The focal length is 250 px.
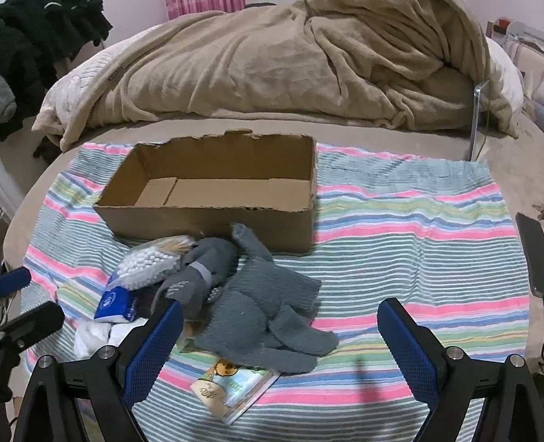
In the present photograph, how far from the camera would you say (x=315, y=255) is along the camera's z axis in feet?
0.822

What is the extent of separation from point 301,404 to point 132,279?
17.2 centimetres

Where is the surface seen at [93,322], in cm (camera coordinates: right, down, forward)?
(-17.5, 9.6, 18.5)

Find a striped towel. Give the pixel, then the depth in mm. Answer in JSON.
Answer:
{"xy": [406, 255], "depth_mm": 233}

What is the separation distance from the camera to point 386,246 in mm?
241

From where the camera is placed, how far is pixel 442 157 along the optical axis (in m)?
0.409

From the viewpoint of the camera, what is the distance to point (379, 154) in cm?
35.4

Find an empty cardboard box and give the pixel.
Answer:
(210, 202)

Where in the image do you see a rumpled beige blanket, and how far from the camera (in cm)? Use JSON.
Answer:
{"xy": [304, 54], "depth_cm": 42.2}

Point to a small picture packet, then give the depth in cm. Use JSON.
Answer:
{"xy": [232, 382], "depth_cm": 16.4}

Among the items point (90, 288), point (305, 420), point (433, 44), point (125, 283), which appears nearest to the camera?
point (305, 420)

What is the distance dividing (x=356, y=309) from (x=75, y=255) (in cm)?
40.3

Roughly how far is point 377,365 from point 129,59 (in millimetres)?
795

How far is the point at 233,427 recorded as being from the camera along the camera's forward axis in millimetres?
143

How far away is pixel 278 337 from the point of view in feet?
0.632

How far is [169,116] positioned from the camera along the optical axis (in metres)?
0.561

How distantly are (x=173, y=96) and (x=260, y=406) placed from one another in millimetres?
597

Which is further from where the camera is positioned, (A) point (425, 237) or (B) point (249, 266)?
(A) point (425, 237)

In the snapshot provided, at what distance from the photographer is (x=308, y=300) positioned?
8.01 inches

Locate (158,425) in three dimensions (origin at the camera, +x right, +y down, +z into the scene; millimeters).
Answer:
(-99, 171, 144)

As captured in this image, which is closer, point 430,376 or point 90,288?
point 430,376

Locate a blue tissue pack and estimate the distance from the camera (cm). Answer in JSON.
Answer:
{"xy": [114, 302], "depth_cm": 20.3}

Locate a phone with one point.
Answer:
(536, 255)
